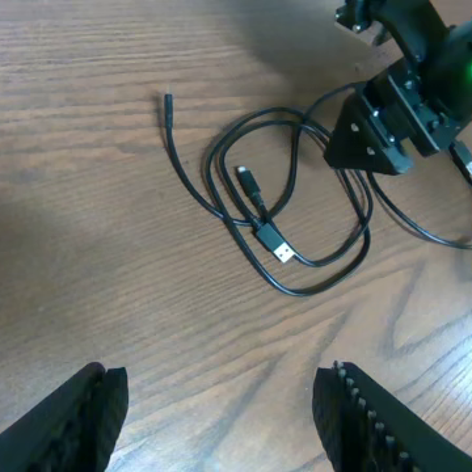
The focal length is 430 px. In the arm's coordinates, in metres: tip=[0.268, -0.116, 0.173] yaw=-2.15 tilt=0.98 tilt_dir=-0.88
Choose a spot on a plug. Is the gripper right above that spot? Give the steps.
Plug: at (266, 235)
Where the gripper would land: (91, 420)
Gap right in the image ≈ 0.115 m
Gap up in the image ≈ 0.139 m
Image right, in the arm's axes = (cos(yaw), sin(yaw)) = (cos(-2.15), sin(-2.15)) = (-0.547, -0.837)
Image up, in the arm's axes = (-sin(yaw), cos(yaw)) = (0.837, -0.547)
Move = gap right × image right + gap up × image up = 0.115 × (-0.547, -0.837) + 0.139 × (0.837, -0.547) = (0.053, -0.172) m
New position = tip + move = (0.268, -0.116) + (0.053, -0.172) = (0.321, -0.288) m
Length of the move = √(0.053² + (-0.172)²) = 0.180 m
Lined up (within 0.02 m)? 0.180 ≥ 0.02, so no
